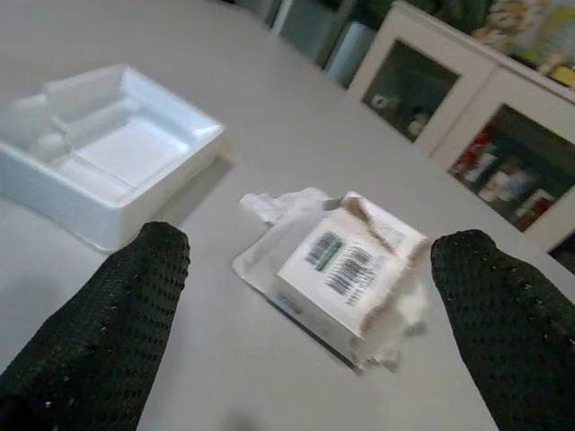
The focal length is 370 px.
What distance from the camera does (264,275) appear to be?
0.785 feet

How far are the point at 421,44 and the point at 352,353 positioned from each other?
38.67 inches

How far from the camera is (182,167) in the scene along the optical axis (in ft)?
0.820

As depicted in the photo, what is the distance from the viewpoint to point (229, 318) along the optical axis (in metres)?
0.211

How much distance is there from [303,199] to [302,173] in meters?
0.088

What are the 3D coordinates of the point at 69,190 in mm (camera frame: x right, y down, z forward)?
(-115, -11, 190)

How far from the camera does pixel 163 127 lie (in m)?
0.304

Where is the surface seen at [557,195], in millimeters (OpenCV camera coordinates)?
(657, -40, 869)

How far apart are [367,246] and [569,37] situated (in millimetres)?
1162

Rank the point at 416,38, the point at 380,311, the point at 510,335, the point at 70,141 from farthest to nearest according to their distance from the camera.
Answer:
the point at 416,38 > the point at 70,141 > the point at 380,311 > the point at 510,335

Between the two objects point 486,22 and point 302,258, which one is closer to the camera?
point 302,258

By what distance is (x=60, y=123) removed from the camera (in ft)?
0.822

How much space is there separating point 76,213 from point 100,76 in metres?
0.126

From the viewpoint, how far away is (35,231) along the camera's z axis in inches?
7.95

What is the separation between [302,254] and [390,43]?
1.005m

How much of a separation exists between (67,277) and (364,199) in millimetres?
189

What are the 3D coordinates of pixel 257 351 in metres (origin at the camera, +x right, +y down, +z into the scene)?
(-0.017, 0.078, 0.201)

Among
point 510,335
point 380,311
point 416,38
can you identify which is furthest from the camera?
point 416,38

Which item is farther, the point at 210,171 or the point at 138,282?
the point at 210,171

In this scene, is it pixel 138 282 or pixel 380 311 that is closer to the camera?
pixel 138 282

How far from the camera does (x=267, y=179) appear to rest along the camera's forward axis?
1.128 feet

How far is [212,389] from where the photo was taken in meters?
0.175

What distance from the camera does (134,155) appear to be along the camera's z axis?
282 millimetres
